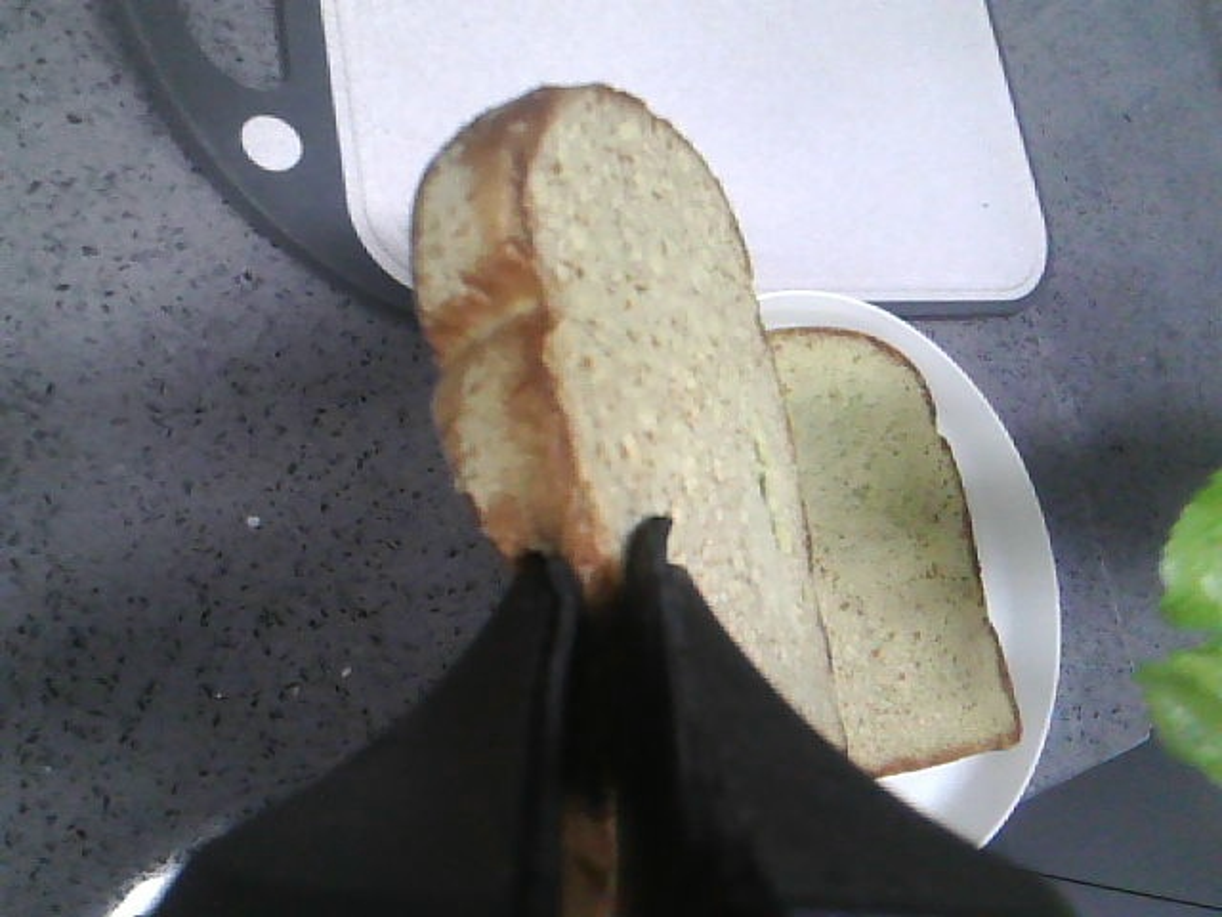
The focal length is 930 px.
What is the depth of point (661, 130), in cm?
15.9
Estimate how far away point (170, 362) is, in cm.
23.1
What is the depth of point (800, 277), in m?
0.336
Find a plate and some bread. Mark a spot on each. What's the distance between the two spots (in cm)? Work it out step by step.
Plate: pixel (969, 793), depth ≈ 30.6 cm
Bread: pixel (923, 679), depth ≈ 29.7 cm
Difference across the image ≈ 4.3 cm
Depth difference = 30.6 − 29.7 = 0.9 cm
Straight-line distance = √(difference across the image² + depth difference²) = √(4.3² + 0.9²) = 4.4 cm
